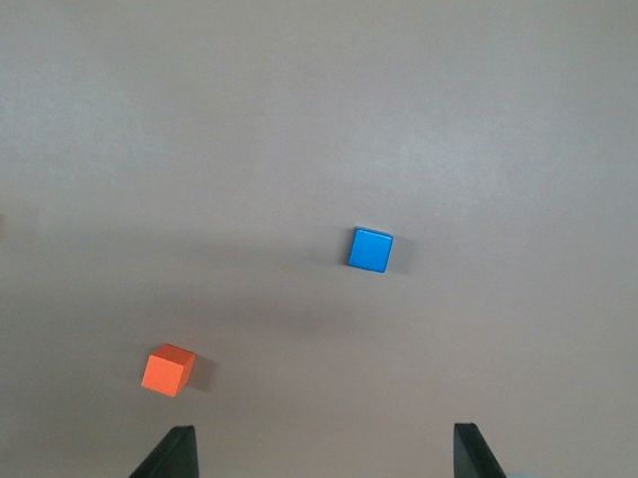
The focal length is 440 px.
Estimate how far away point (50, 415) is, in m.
0.677
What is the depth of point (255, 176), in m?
0.605
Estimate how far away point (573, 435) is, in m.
0.666
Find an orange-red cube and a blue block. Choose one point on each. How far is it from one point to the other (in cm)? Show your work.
Orange-red cube: at (169, 365), depth: about 60.4 cm
Blue block: at (372, 245), depth: about 57.5 cm
Gap across the image: about 32.6 cm
Depth gap = 60.4 - 57.5 = 2.9 cm
Straight-line distance = sqrt(gap across the image^2 + depth gap^2) = sqrt(32.6^2 + 2.9^2) = 32.7 cm
